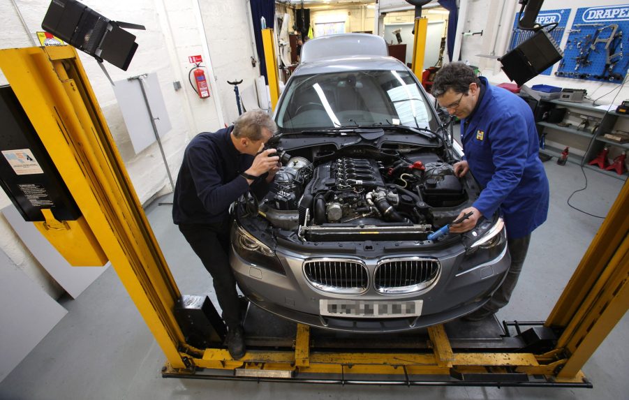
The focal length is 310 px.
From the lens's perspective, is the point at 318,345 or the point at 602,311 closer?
the point at 602,311

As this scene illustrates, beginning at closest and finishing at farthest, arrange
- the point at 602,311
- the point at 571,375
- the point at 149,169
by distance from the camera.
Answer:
the point at 602,311
the point at 571,375
the point at 149,169

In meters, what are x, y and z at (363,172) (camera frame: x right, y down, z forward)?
(0.32, -0.18, 2.01)

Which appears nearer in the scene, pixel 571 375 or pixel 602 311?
pixel 602 311

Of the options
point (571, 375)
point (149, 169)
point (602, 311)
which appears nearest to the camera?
point (602, 311)

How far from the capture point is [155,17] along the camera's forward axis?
157 inches

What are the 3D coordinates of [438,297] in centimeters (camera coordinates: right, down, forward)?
(60, 47, 148)

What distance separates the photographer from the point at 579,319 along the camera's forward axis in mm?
1559

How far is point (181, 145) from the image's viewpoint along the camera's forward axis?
15.3 ft

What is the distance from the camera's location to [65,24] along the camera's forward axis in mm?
1146

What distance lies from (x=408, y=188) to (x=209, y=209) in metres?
1.28

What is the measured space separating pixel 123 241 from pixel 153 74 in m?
2.93

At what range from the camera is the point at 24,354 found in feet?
6.77

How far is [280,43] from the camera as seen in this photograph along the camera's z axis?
898 centimetres

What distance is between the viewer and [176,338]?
179 cm

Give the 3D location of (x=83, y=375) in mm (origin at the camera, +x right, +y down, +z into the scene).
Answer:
(-1466, 1112, 1940)

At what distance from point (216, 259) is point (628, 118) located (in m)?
5.02

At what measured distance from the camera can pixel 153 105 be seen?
354 cm

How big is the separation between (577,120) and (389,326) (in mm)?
4944

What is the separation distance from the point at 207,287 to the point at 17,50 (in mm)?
1957

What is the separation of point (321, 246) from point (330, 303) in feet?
0.93

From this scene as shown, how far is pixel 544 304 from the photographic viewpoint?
2.22m
